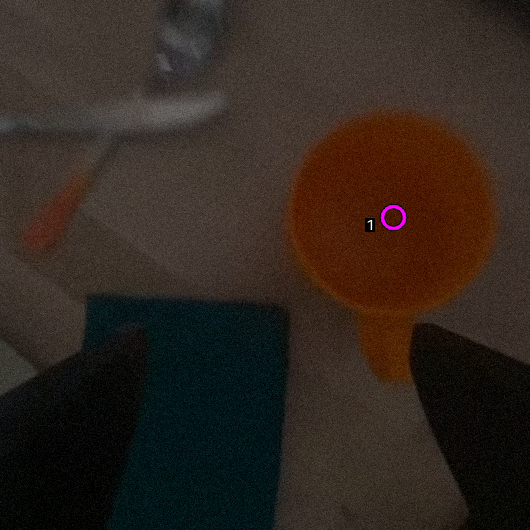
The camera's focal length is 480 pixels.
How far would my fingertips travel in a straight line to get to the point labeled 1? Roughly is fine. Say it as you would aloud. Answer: twenty centimetres
